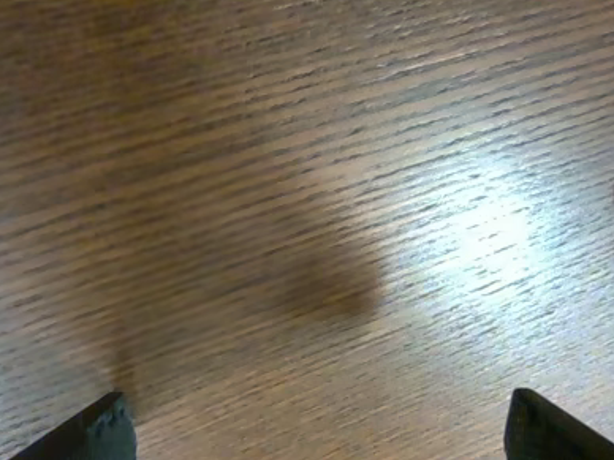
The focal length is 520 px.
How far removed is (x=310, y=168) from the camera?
9.0cm

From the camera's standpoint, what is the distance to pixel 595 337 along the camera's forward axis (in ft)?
0.436

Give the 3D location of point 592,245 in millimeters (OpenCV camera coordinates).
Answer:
(68, 4, 119)

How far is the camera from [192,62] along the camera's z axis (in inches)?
3.07

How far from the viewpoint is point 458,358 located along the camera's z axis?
12.0 centimetres

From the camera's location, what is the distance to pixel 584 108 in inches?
4.03

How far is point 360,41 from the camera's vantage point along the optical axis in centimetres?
8.4

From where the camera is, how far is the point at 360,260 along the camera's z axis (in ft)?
0.332

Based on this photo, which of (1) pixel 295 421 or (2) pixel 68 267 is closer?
(2) pixel 68 267

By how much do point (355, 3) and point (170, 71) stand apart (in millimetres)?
31

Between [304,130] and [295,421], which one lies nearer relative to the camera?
[304,130]

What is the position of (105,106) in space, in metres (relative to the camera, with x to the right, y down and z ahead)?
(-0.030, -0.018, 0.077)

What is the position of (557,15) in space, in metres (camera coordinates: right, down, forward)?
(0.046, -0.039, 0.092)

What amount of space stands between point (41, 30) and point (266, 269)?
5.1cm

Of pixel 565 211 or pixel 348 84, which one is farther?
pixel 565 211

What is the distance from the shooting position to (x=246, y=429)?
0.361 feet

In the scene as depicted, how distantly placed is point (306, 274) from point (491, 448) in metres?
0.083

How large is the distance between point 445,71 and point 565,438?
62 mm

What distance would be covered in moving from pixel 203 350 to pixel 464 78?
0.230 feet

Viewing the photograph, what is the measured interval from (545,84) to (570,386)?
8.7cm

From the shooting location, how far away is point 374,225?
0.099 m
